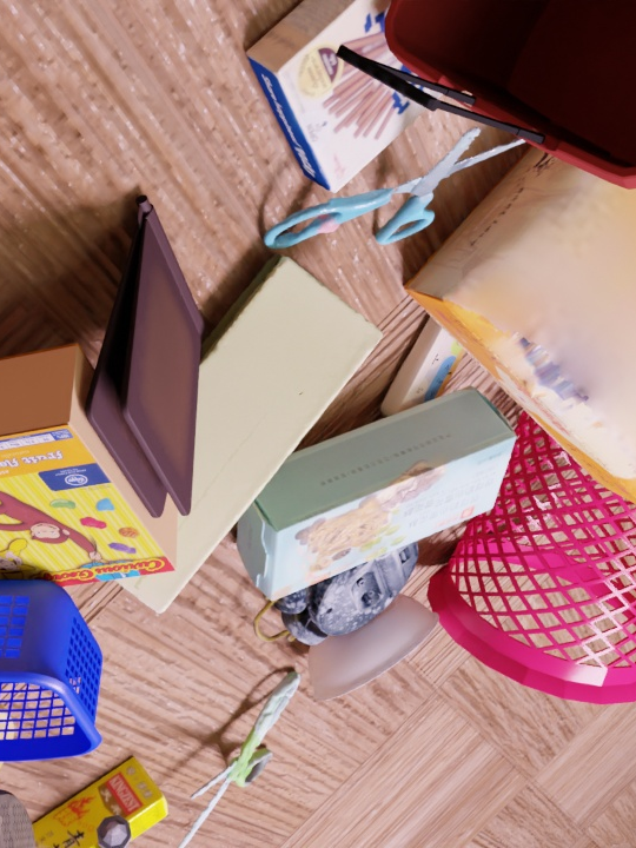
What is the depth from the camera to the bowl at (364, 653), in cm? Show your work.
Edge pixels: (309, 689), (436, 614)
Physical size parallel to the image plane: about 10.8 cm
Apparent size = sqrt((436 - 309)^2 + (689 - 614)^2) = 147 px
Focal length: about 1080 px
Distance = focal length * physical size / apparent size = 1080 * 10.8 / 147 = 79.3 cm
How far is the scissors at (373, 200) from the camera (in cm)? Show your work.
Edge pixels: (285, 248), (518, 139)
Physical size parallel to the image plane: about 12.8 cm
Apparent size = sqrt((518 - 285)^2 + (248 - 139)^2) = 257 px
Distance = focal length * physical size / apparent size = 1080 * 12.8 / 257 = 53.8 cm
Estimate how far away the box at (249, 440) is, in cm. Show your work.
Edge pixels: (342, 300), (118, 584)
Physical size parallel to the image plane: about 18.9 cm
Apparent size = sqrt((342 - 118)^2 + (584 - 300)^2) = 362 px
Distance = focal length * physical size / apparent size = 1080 * 18.9 / 362 = 56.4 cm
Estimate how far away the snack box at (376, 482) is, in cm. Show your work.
Edge pixels: (236, 547), (515, 432)
Physical size parallel to the image plane: about 18.7 cm
Apparent size = sqrt((515 - 236)^2 + (547 - 432)^2) = 302 px
Distance = focal length * physical size / apparent size = 1080 * 18.7 / 302 = 66.9 cm
